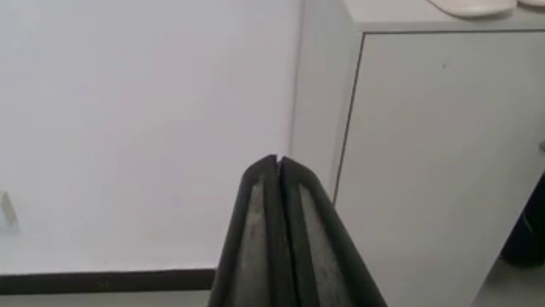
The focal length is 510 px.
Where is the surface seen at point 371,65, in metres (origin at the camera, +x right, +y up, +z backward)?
(0.071, 0.063, -0.383)

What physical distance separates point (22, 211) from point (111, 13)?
33.8cm

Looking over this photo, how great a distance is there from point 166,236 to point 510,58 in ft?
1.792

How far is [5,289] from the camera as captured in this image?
2.609 ft

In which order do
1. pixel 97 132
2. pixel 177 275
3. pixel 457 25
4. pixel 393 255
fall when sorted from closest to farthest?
pixel 457 25, pixel 393 255, pixel 97 132, pixel 177 275

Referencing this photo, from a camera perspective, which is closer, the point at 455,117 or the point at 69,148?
the point at 455,117

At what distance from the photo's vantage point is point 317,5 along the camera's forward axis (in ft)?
1.627

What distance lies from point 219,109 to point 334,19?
0.260m

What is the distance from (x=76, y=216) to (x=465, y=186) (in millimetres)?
532

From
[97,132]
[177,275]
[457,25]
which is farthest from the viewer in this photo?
[177,275]

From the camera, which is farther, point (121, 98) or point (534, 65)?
point (121, 98)

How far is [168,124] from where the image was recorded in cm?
65.0

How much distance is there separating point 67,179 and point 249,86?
11.28 inches

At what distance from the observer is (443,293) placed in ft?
1.920

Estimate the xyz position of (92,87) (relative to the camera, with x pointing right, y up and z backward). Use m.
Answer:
(-0.221, 0.080, -0.606)

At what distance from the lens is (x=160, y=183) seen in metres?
0.705

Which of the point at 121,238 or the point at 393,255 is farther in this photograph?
the point at 121,238

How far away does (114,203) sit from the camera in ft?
2.352

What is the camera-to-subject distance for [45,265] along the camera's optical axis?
0.777 metres

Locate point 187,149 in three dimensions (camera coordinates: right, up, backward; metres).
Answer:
(-0.118, 0.004, -0.676)

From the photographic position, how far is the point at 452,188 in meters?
0.475

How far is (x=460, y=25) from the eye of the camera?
374 mm

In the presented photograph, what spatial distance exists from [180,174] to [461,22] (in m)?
0.437
